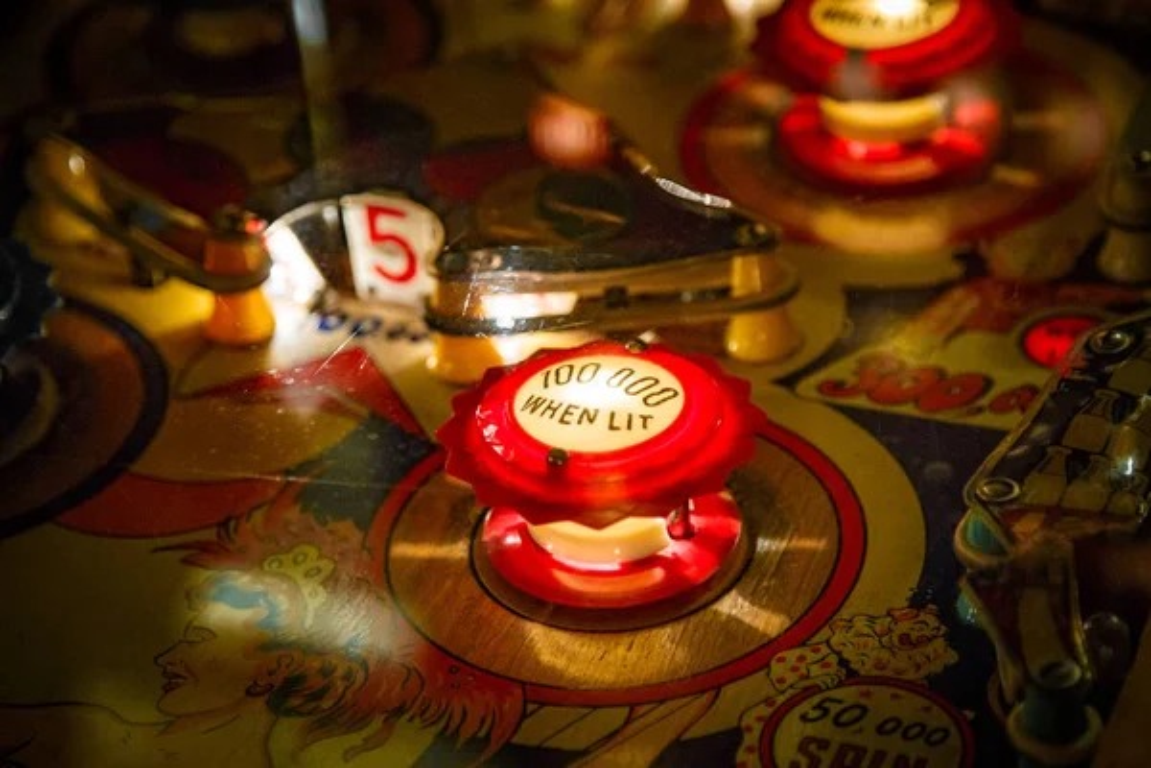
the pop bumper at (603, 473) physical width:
7.5 cm
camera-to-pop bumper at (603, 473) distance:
60.5 cm
